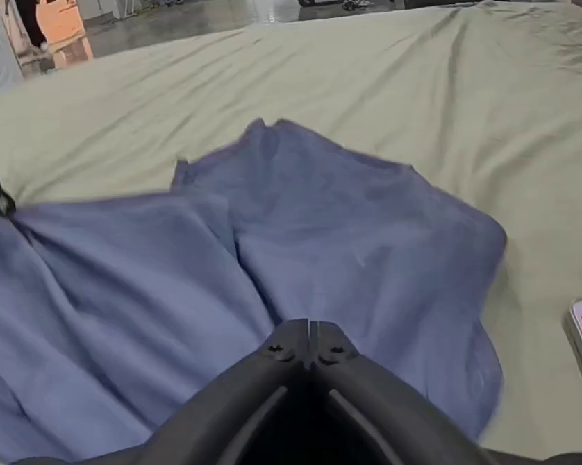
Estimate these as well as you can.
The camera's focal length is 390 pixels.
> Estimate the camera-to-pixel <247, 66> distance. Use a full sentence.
The distance from the camera to pixel <247, 66> is 69.9 cm.
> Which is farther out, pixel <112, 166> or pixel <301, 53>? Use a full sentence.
Of the two, pixel <112, 166> and pixel <301, 53>, the farther is pixel <301, 53>.
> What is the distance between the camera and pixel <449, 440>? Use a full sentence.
The range from the camera to pixel <449, 440> is 6.9 cm.
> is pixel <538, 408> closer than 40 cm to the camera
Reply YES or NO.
YES
